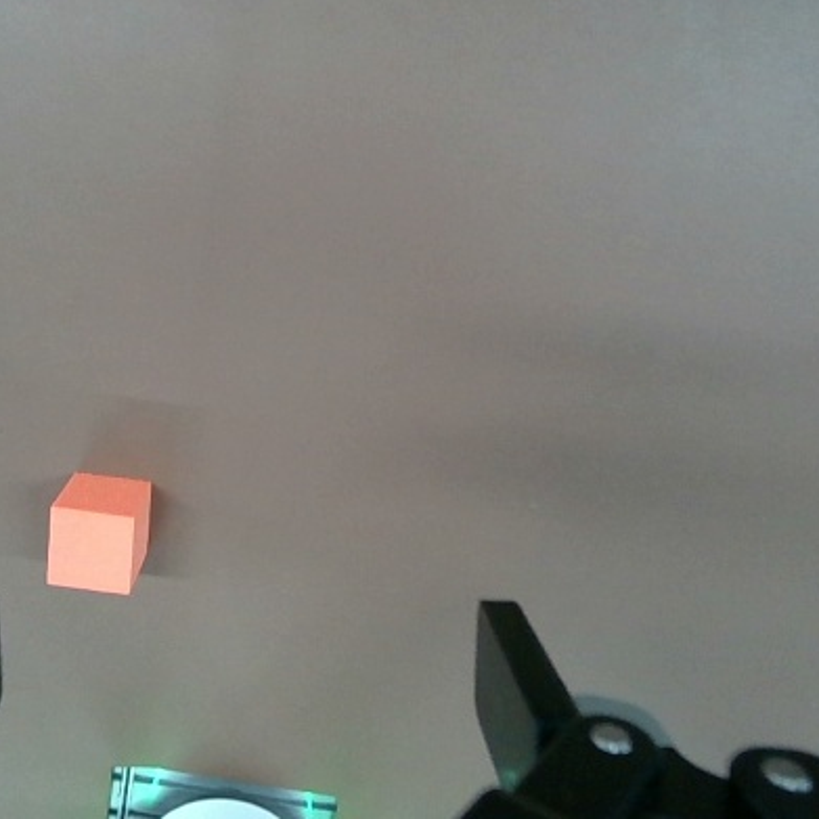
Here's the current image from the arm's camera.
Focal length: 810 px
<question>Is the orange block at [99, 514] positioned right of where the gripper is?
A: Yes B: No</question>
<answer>B: No</answer>
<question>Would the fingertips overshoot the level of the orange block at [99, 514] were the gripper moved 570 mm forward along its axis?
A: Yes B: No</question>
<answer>A: Yes</answer>
